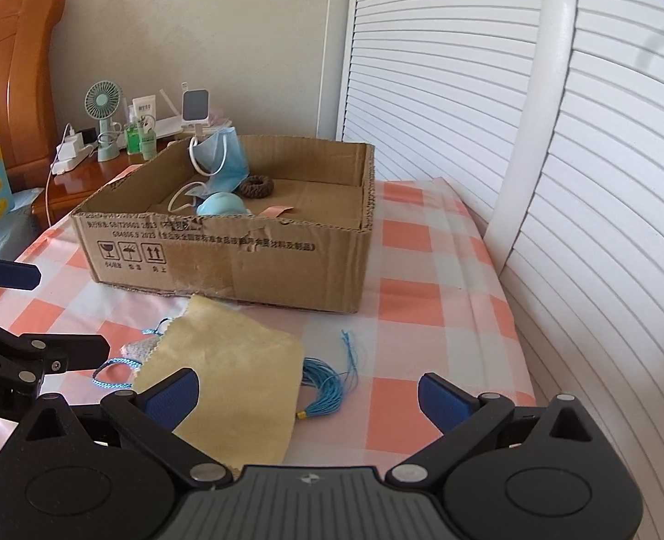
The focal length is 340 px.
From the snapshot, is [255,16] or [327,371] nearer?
[327,371]

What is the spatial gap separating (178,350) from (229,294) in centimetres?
7.8

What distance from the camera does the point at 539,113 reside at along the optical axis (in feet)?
0.94

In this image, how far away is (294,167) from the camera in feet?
1.44

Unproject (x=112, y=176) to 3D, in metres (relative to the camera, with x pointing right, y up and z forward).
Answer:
(-0.466, 0.211, 0.608)

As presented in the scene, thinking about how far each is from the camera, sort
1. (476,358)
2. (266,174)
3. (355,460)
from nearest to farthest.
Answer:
(355,460)
(476,358)
(266,174)

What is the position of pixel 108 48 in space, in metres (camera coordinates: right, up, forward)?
(-0.615, 0.649, 0.662)

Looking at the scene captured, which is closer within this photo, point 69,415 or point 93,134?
point 69,415

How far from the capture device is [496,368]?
0.23 metres

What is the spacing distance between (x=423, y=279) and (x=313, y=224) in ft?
0.46

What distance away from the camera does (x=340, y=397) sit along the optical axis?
20.0cm

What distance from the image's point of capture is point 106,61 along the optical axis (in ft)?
2.24

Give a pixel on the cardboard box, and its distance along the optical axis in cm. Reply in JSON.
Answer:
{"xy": [248, 264], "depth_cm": 23.8}

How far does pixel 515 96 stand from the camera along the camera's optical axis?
357 millimetres

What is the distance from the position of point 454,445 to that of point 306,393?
0.489ft

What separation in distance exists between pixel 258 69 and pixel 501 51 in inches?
28.97

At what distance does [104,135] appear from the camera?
0.67 metres

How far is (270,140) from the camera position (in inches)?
16.55
